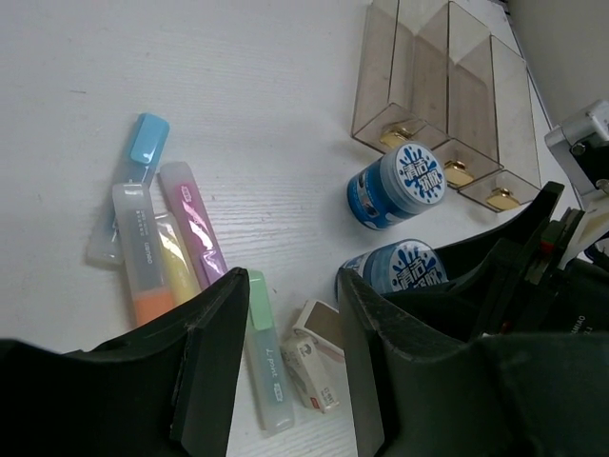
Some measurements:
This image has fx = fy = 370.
Distance from the jaw tips to the small white box at 299,351 along the approach axis (meters)? Return JSON. -> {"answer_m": 0.022}
Determine the left-right offset of the green highlighter at 273,395 from the fingertips. In meters, please. Return JSON. Use signs: + is right. -> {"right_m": -0.018}
With respect to the gripper, is the purple highlighter at 178,185 located on the left or on the right? Return JSON. -> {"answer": "left"}
